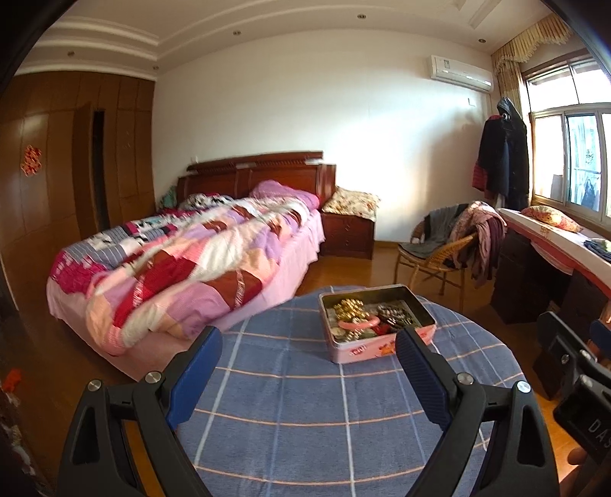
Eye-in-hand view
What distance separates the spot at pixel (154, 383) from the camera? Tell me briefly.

The depth of the spot at pixel (154, 383) is 0.07 meters.

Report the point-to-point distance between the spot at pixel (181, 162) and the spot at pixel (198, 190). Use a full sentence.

The vector from the spot at pixel (181, 162) to the spot at pixel (198, 190) has a length of 0.66 meters.

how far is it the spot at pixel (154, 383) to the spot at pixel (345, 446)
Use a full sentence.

A straight line from the spot at pixel (154, 383) to the spot at pixel (345, 446) would be 0.26 meters long.

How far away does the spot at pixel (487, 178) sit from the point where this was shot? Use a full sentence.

The spot at pixel (487, 178) appears at a camera distance of 1.66 meters.

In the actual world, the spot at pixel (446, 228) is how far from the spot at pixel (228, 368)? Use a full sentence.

The distance separating the spot at pixel (446, 228) and the spot at pixel (228, 368) is roughly 1.53 meters.

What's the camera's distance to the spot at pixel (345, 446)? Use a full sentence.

The range from the camera to the spot at pixel (345, 446) is 0.22 meters.

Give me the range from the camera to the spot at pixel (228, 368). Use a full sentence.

In camera coordinates, the spot at pixel (228, 368) has a depth of 0.34 meters.

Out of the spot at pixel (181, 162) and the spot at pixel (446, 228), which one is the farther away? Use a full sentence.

Between the spot at pixel (181, 162) and the spot at pixel (446, 228), the object deeper in the scene is the spot at pixel (181, 162).

